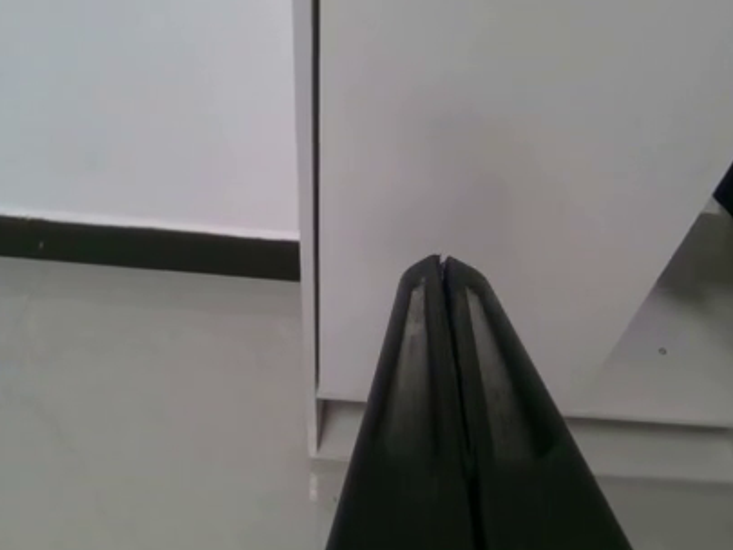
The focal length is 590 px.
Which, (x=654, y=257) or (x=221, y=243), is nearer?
(x=654, y=257)

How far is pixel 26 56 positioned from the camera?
646mm

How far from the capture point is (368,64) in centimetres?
32.5

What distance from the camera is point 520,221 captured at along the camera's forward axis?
404mm

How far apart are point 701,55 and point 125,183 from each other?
0.646m

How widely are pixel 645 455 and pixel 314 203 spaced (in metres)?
0.580

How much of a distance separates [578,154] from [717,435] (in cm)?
57.0

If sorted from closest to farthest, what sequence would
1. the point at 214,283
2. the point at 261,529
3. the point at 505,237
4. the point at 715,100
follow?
the point at 715,100
the point at 505,237
the point at 261,529
the point at 214,283

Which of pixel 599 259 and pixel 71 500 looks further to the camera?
pixel 71 500

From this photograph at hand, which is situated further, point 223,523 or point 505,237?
point 223,523

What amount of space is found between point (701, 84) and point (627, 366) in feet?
1.291

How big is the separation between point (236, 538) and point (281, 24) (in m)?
0.539

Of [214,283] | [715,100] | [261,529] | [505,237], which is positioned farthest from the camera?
[214,283]

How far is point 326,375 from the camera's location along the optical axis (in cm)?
54.7

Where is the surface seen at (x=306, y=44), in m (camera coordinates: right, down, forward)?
(-0.031, -0.120, 0.315)

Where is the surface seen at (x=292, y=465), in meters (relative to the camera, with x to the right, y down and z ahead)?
(-0.087, 0.223, 0.690)

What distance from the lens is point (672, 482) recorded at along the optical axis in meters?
0.718

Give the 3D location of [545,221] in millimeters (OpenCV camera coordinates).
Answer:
(122, -37, 403)

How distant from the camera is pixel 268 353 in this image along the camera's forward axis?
769 millimetres

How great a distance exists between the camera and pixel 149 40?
2.049 ft

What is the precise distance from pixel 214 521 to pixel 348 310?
334 millimetres

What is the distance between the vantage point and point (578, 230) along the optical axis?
0.407 metres

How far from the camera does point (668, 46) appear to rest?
0.310 metres
